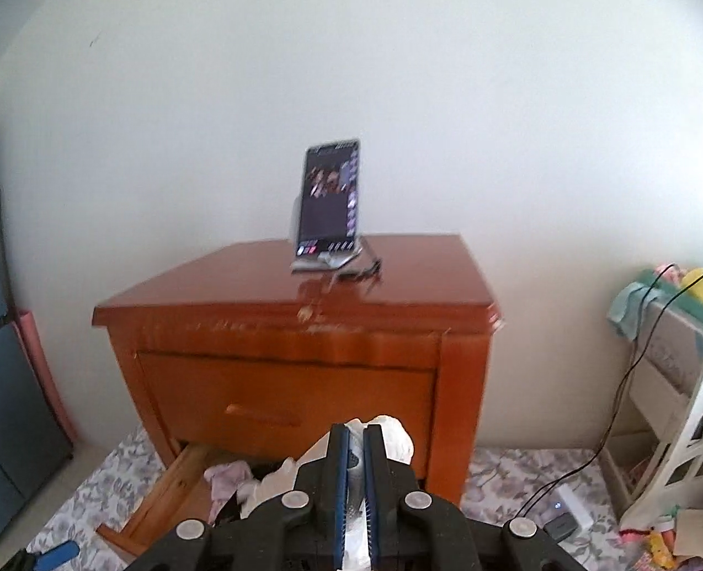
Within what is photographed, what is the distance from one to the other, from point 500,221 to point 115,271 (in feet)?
3.24

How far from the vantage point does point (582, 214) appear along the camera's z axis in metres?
0.54

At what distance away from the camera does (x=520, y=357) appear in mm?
642

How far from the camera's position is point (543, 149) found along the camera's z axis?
1.734 feet

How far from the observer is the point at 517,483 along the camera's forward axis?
0.57 metres

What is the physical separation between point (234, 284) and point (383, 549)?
341 millimetres

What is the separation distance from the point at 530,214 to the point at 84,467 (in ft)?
6.29

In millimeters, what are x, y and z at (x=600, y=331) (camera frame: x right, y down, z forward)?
(532, 74, 577)

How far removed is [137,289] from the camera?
1.333 feet

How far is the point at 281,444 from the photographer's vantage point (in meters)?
0.37

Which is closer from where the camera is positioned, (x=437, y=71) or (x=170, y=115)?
(x=437, y=71)

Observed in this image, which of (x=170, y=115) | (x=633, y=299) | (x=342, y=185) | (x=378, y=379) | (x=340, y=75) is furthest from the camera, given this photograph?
(x=170, y=115)

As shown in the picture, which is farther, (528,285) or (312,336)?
(528,285)

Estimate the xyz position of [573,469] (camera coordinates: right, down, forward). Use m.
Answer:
(0.519, 0.400, 0.571)

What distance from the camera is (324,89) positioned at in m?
0.58

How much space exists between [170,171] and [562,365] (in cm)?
99.1

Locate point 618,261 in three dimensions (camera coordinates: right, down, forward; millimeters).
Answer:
(540, -76, 534)

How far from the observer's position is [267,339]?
0.33 metres

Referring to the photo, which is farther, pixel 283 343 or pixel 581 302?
pixel 581 302

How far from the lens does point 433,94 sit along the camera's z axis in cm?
54.9

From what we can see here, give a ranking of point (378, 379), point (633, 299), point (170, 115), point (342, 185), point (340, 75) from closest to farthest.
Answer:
point (378, 379) → point (342, 185) → point (633, 299) → point (340, 75) → point (170, 115)

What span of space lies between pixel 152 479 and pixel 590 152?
1200mm

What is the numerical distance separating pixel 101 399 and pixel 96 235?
2.226 feet
